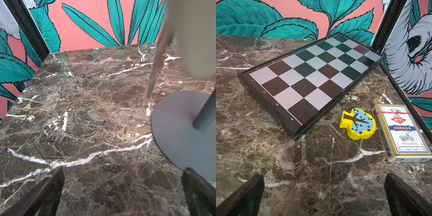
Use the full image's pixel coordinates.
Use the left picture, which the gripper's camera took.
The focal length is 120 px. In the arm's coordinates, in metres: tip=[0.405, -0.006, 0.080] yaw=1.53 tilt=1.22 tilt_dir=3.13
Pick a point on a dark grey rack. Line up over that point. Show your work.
Dark grey rack: pixel (205, 138)
Going straight down, the gripper lands at: (127, 190)
Offset right in the picture: about 0.111 m
Offset up in the picture: about 0.054 m
Picture right, in the arm's axes = (cos(yaw), sin(yaw)) = (cos(1.53), sin(1.53)) = (0.041, 0.999)
Picture up, in the arm's axes = (-sin(yaw), cos(yaw)) = (-0.999, 0.041)
Move = offset right * picture right + offset up * picture up = 0.111 * (0.041, 0.999) + 0.054 * (-0.999, 0.041) = (-0.049, 0.113) m
New position = tip + move = (0.405, -0.006) + (-0.049, 0.113) = (0.356, 0.107) m
Length of the move = sqrt((-0.049)^2 + 0.113^2) = 0.123 m
Lined up already (within 0.02 m)? 0.123 >= 0.02, so no
